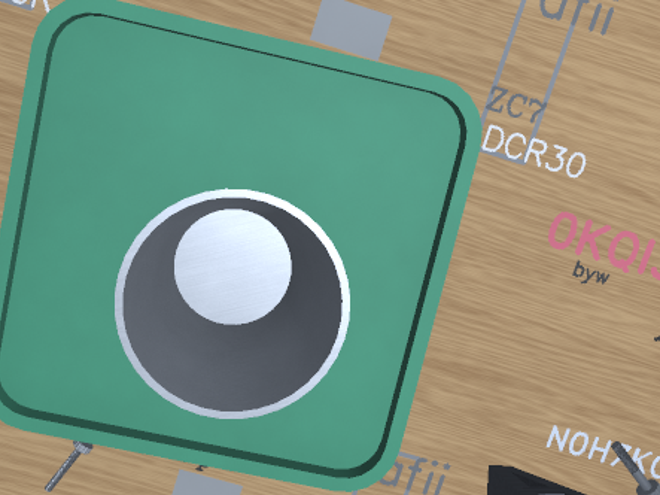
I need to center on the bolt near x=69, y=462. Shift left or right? left
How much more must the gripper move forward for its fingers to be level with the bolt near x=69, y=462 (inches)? 9.3 inches
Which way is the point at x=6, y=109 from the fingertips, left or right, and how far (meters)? left 0.105 meters
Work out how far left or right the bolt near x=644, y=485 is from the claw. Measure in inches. right 8.1 inches
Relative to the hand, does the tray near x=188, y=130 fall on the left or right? left
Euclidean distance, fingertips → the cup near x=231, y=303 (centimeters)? 23.8 centimeters
